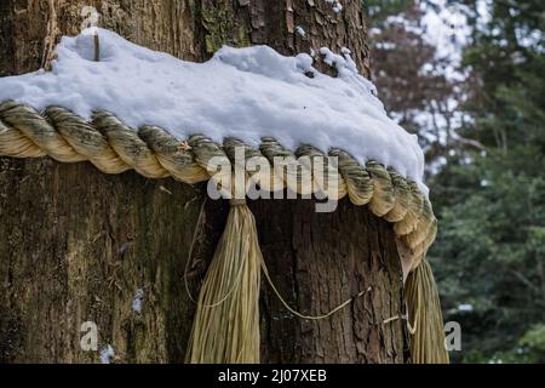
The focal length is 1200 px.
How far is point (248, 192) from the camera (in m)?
2.466
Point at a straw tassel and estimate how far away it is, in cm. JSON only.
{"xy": [230, 296], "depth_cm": 236.6}
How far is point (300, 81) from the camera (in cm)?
256.7
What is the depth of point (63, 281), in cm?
233.0
